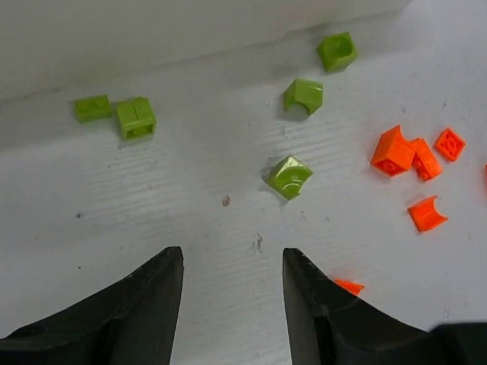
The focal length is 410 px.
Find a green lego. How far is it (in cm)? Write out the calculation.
Pixel: (338, 51)
Edge pixels: (321, 58), (354, 45)
Apparent span = sqrt((354 - 321)^2 + (58 - 45)^2) = 35 px
Actual span ≈ 2.0 cm
Depth = focal length * actual span / apparent span = 410 * 2.0 / 35 = 23.4 cm
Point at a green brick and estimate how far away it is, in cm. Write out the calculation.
Pixel: (289, 175)
Edge pixels: (277, 192), (300, 162)
Apparent span = sqrt((300 - 277)^2 + (192 - 162)^2) = 38 px
Actual span ≈ 1.9 cm
Depth = focal length * actual span / apparent span = 410 * 1.9 / 38 = 20.5 cm
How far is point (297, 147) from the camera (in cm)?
22.8
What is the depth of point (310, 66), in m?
0.239
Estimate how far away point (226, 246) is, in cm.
20.6
